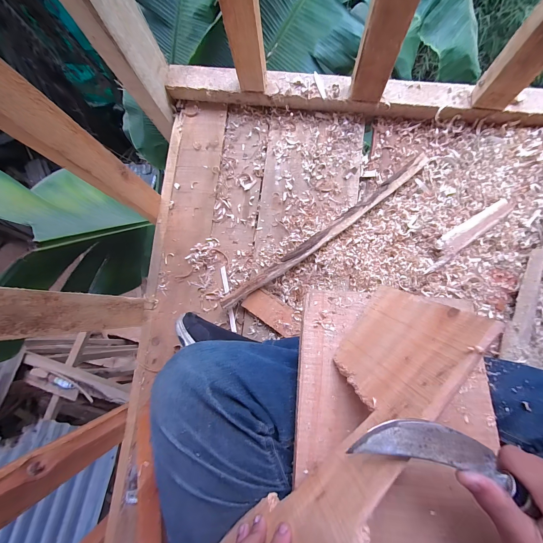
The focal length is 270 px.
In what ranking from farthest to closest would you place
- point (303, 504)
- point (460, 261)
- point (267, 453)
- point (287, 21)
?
1. point (287, 21)
2. point (460, 261)
3. point (267, 453)
4. point (303, 504)

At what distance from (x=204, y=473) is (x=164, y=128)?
22.75 inches

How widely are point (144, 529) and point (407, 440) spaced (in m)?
0.477

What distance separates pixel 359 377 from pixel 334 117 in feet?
1.515

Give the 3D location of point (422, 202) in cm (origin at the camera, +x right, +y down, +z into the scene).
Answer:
(26.6, -12.2, 47.6)

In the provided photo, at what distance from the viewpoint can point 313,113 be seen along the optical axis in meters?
0.509

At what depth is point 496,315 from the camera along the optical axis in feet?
1.420

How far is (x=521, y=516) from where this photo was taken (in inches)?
6.75

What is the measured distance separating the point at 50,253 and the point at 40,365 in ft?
3.985

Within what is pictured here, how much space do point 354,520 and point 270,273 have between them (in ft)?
1.076

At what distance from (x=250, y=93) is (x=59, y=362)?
1656mm

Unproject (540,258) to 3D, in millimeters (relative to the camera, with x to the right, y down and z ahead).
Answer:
(426, -21, 427)

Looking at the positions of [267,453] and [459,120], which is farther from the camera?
[459,120]

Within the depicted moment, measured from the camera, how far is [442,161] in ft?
1.576

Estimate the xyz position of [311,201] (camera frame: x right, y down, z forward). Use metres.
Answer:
(0.074, -0.129, 0.496)

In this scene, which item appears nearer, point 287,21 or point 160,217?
point 160,217

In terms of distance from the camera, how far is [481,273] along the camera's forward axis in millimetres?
441

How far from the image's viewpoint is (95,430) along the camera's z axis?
423 mm

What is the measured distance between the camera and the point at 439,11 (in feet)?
3.359

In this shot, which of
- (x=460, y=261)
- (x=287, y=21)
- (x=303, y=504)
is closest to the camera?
(x=303, y=504)

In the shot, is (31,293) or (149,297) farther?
(149,297)

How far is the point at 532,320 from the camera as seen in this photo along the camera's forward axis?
1.372ft

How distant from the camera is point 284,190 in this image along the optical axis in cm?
50.2
